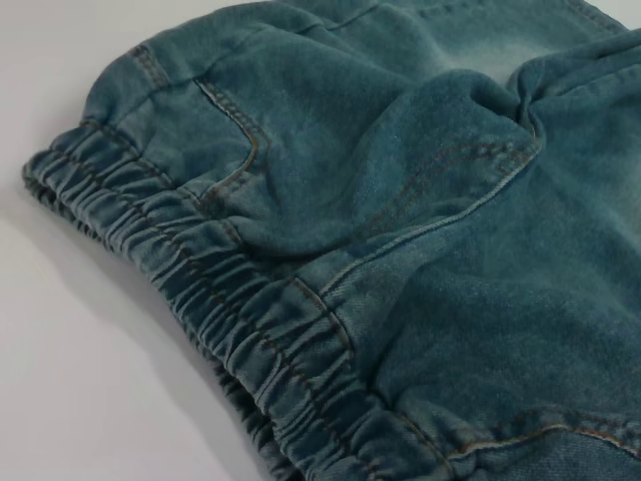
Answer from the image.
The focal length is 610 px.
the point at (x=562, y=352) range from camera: 26.5 cm.
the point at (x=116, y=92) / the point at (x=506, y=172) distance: 19.9 cm.
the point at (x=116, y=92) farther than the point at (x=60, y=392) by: 8.2 cm.
